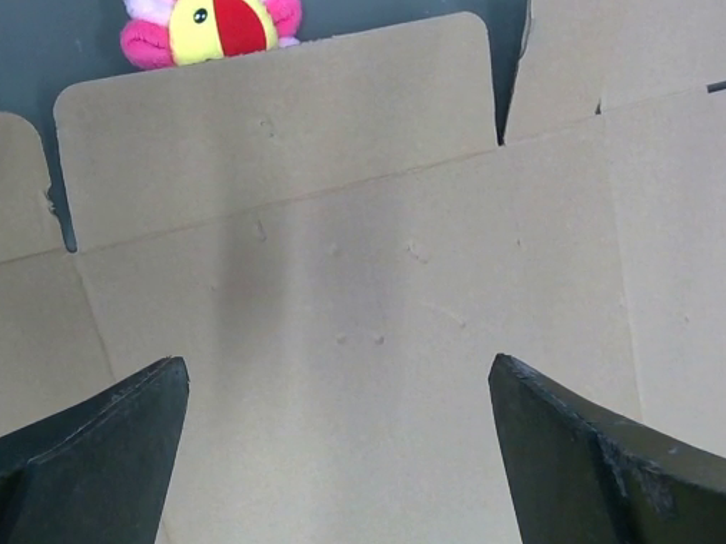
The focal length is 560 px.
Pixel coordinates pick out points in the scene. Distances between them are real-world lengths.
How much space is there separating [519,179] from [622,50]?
8.1 centimetres

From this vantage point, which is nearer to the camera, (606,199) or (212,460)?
(212,460)

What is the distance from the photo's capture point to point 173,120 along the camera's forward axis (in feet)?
0.690

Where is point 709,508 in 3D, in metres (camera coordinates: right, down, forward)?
(0.038, 0.026, 0.062)

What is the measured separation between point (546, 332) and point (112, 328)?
0.643 feet

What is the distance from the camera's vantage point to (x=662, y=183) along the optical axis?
0.288 meters

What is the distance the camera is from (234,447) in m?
0.229

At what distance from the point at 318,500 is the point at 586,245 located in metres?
0.174

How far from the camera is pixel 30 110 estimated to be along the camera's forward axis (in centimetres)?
19.5

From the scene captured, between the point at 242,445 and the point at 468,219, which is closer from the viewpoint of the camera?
the point at 242,445

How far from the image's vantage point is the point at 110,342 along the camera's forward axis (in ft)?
0.689

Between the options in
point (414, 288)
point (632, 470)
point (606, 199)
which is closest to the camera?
point (632, 470)

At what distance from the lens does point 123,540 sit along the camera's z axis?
0.103 m

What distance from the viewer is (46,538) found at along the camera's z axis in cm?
7.6

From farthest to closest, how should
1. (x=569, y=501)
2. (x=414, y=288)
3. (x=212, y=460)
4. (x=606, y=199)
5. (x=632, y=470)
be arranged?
(x=606, y=199) → (x=414, y=288) → (x=212, y=460) → (x=569, y=501) → (x=632, y=470)

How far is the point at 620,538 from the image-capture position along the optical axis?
0.264ft

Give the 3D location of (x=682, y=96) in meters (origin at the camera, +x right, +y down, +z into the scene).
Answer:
(0.157, -0.086, 0.286)

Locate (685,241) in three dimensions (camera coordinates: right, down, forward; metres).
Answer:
(0.165, -0.016, 0.296)

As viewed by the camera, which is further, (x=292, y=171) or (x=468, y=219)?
(x=468, y=219)

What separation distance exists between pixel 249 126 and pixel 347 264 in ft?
0.223

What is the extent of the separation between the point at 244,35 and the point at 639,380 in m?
0.252

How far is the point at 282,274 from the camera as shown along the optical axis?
0.230m

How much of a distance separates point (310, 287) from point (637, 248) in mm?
169
